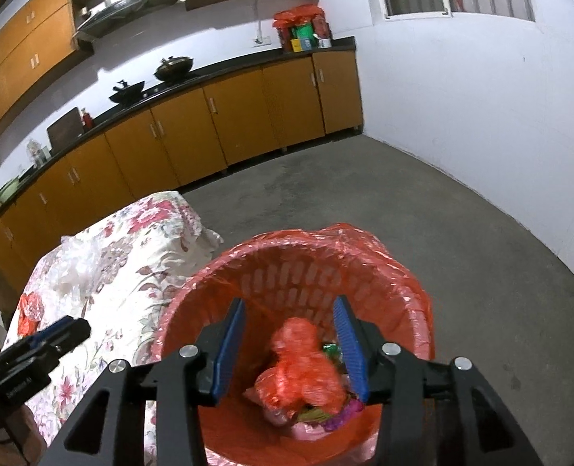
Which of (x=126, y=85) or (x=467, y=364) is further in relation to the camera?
(x=126, y=85)

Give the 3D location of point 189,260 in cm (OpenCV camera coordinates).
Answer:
(-17.6, 4.9, 42.3)

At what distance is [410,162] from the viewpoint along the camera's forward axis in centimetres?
144.5

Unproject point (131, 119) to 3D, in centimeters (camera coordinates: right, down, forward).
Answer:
(-103.7, -76.7, 129.6)

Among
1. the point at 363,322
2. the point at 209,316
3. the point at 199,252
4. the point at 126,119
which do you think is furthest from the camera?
the point at 126,119

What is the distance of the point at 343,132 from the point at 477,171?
1207mm

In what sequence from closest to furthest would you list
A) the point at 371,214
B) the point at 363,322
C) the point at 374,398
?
1. the point at 374,398
2. the point at 363,322
3. the point at 371,214

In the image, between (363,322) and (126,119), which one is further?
(126,119)

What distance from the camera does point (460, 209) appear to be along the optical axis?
1010mm

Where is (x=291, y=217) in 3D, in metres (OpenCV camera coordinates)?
(0.020, -0.080, 1.244)

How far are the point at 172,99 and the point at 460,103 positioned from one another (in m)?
1.71

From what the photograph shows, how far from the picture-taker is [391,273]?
0.789ft

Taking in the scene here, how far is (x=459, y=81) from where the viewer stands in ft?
2.82

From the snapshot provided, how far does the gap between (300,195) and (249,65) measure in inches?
38.34

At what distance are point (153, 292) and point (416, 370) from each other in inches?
12.66

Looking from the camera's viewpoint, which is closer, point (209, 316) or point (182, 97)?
point (209, 316)

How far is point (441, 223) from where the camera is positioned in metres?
0.97

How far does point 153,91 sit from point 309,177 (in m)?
1.28

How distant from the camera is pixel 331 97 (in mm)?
1682

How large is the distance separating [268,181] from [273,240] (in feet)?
4.33

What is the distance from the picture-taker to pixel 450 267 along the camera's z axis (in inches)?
31.03

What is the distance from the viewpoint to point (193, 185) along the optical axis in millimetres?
1791

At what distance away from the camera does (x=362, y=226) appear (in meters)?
1.08
